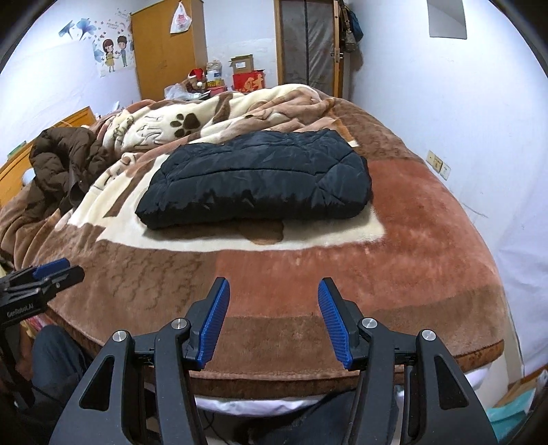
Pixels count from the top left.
camera to the spot at pixel [392, 80] distance pls
Use a full sentence.
Answer: From the viewpoint of this photo, the spot at pixel [392, 80] is 51.3 inches away.
i need the depth for the spot at pixel [299, 59]
Use a full sentence.
Answer: From the viewpoint of this photo, the spot at pixel [299, 59] is 90.6 inches away.
How far is the spot at pixel [252, 280] from where the picture was taken? Use a full sentence.
Answer: The spot at pixel [252, 280] has a depth from the camera of 13.0 inches.
Is the spot at pixel [285, 221] less than 42 inches out from the lens? True or false?
Answer: True
Give me the range from the camera to the spot at pixel [255, 219]. Use a full sentence.
Answer: The camera sees the spot at pixel [255, 219] at a depth of 17.4 inches.
Does the spot at pixel [190, 167] lie farther from the camera than the spot at pixel [268, 121]? True or false?
Answer: False
what is distance between the spot at pixel [268, 121] and the spot at pixel [252, 280]
Use a full sentence.
Answer: Taking depth into account, the spot at pixel [268, 121] and the spot at pixel [252, 280] are 26.4 inches apart.
